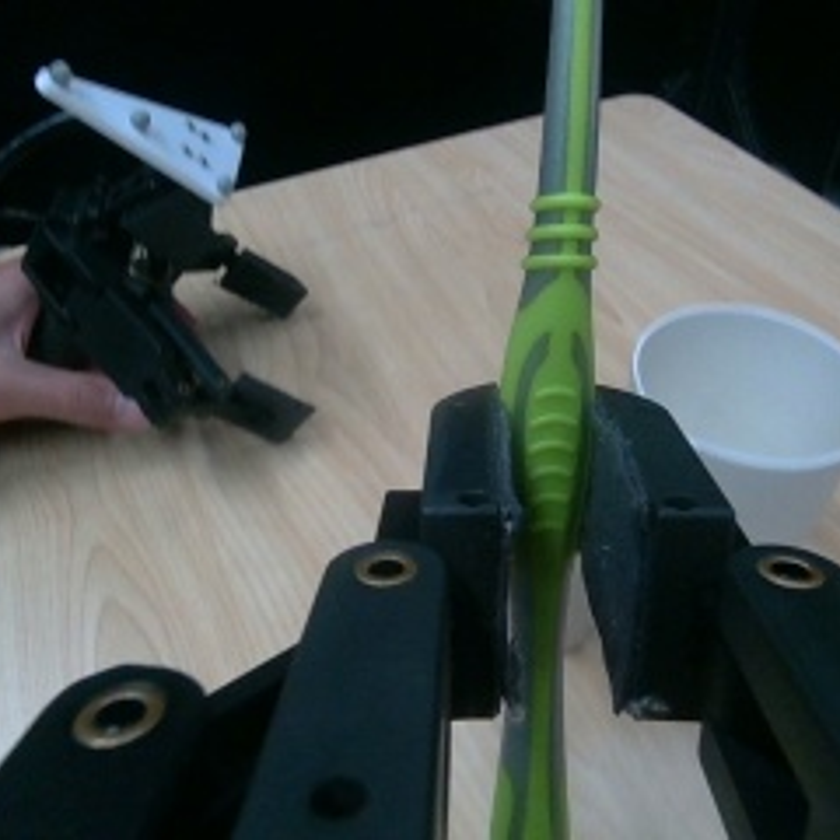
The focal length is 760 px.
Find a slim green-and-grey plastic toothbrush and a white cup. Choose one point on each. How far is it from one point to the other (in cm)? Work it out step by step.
Slim green-and-grey plastic toothbrush: pixel (547, 379), depth ≈ 9.5 cm
White cup: pixel (764, 390), depth ≈ 27.8 cm
Offset in the image plane ≈ 9.9 cm
Depth offset = 27.8 − 9.5 = 18.3 cm
Total distance = √(offset in the image plane² + depth offset²) = √(9.9² + 18.3²) = 20.8 cm
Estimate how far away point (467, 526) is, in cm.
7.6
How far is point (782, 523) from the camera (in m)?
0.24
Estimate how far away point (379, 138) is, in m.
1.25
